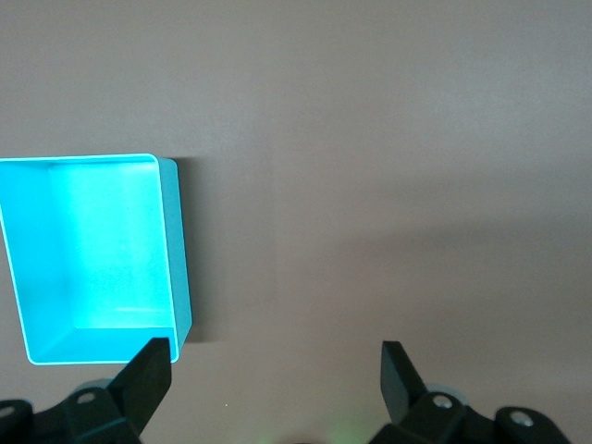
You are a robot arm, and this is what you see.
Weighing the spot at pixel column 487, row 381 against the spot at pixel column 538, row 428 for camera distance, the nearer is the spot at pixel column 538, row 428.
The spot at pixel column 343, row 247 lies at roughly 0.62 m from the camera.
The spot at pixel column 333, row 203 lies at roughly 0.60 m from the camera.
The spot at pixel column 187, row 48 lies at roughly 0.56 m from the camera.
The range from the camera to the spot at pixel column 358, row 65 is 0.56 m.
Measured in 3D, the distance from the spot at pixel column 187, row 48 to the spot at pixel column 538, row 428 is 0.62 m.
